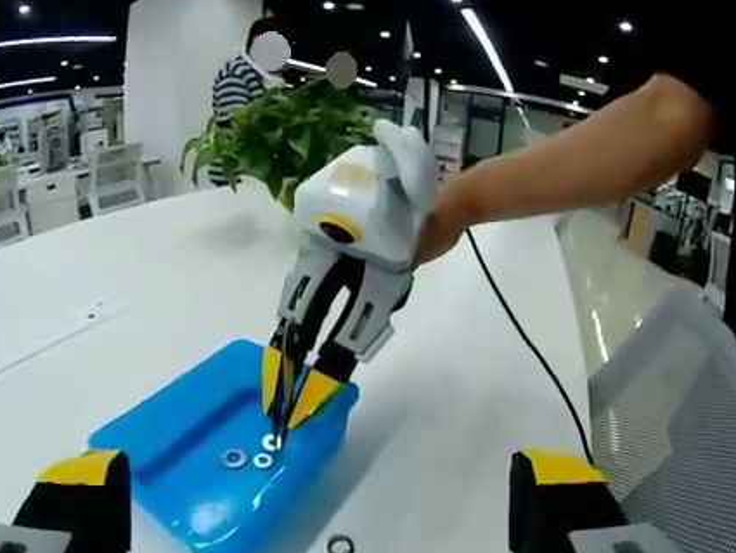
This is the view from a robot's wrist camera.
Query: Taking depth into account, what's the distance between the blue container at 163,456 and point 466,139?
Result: 646.5 centimetres
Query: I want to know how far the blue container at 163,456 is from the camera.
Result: 22.0 centimetres
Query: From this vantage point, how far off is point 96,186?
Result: 202.5 centimetres
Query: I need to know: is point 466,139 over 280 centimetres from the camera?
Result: yes
